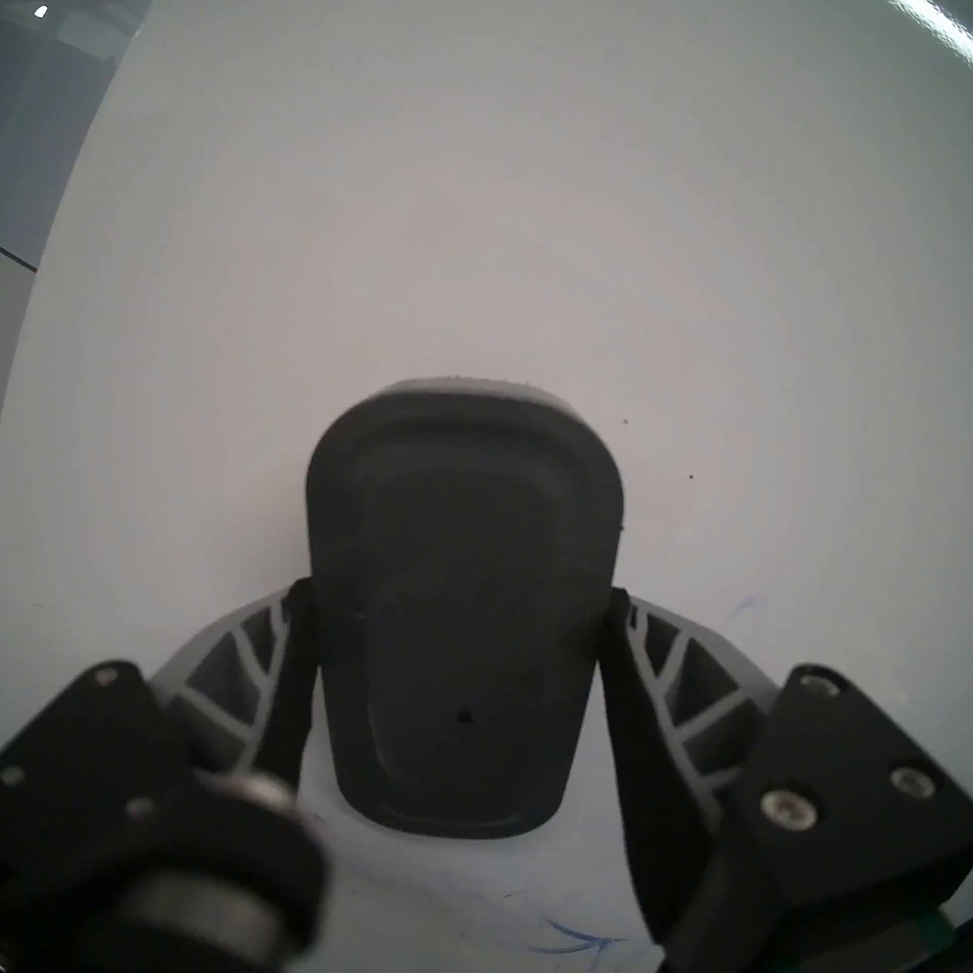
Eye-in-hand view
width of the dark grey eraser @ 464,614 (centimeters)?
5.8 centimeters

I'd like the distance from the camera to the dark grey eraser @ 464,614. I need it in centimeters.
9.8 centimeters

